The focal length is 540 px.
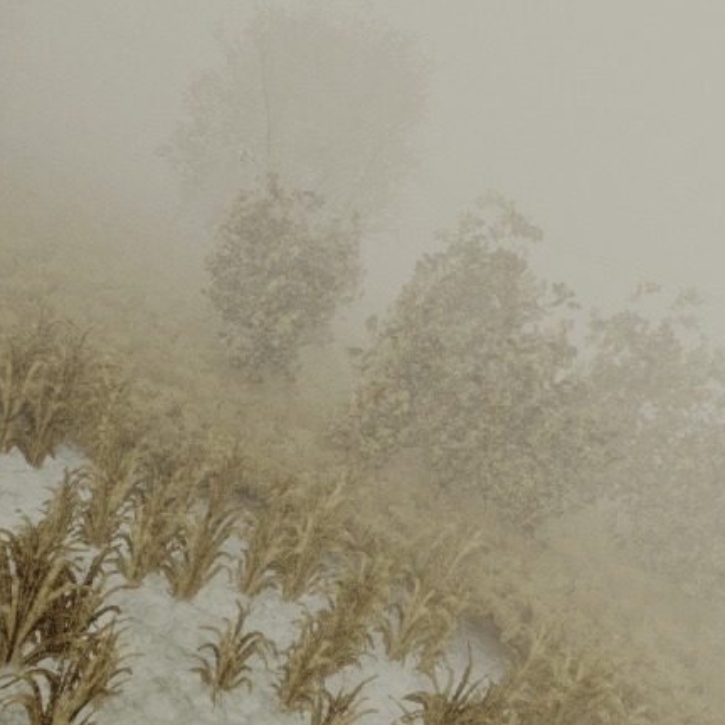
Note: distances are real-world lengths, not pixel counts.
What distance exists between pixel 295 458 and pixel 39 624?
6.14 metres

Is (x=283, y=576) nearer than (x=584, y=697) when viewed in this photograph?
No

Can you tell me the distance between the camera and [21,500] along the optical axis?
7758 millimetres

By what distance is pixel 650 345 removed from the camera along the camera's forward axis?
45.6 ft

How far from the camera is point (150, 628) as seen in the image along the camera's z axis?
21.6ft

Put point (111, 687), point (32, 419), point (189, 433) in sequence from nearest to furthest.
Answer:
point (111, 687) < point (32, 419) < point (189, 433)

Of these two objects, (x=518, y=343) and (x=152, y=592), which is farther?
(x=518, y=343)

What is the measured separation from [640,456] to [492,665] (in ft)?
27.6

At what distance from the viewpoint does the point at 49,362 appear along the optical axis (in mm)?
7809

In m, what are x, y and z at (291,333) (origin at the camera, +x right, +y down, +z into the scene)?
(-1.75, -0.66, 14.26)

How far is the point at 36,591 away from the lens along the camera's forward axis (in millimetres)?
5238

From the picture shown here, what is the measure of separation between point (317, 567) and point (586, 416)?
7.27 metres

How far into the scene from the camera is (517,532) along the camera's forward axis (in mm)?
11836

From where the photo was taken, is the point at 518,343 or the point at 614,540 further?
the point at 614,540

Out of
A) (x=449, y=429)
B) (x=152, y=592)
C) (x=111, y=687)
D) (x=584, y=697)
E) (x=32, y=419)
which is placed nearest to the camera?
(x=111, y=687)

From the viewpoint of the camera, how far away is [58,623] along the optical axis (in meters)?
5.38

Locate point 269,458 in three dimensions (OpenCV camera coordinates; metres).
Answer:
(-1.79, 1.96, 10.79)

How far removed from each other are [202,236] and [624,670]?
32.7 m

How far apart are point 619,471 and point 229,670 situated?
456 inches

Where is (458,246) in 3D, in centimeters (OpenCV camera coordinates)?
(280, -323, 1554)

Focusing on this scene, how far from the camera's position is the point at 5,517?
7.40 meters
